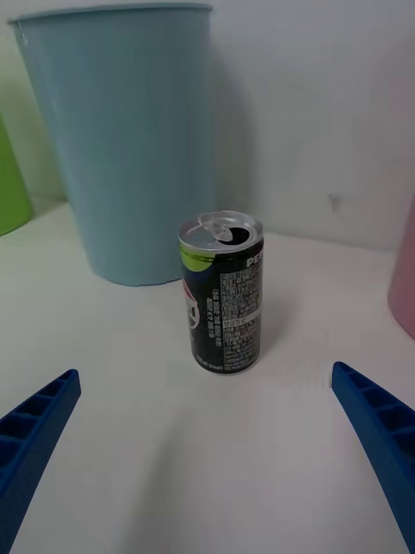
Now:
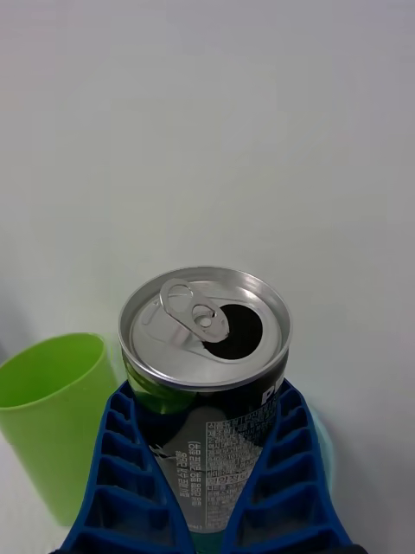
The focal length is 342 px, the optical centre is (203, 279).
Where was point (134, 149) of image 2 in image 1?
out of view
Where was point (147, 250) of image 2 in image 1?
out of view
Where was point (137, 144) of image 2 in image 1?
out of view
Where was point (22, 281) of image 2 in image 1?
out of view
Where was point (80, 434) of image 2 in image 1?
out of view
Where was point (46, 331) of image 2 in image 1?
out of view
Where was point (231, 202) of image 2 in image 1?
out of view
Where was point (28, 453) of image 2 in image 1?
out of view
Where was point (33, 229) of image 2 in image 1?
out of view
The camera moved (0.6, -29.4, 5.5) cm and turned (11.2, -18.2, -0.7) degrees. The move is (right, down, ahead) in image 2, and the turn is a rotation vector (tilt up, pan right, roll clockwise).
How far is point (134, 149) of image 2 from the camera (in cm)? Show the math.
Match in image 1: out of view, so can't triangulate
Depth by eye ≈ 32.7 cm
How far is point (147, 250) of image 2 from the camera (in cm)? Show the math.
Match in image 1: out of view, so can't triangulate
Depth by eye ≈ 38.0 cm
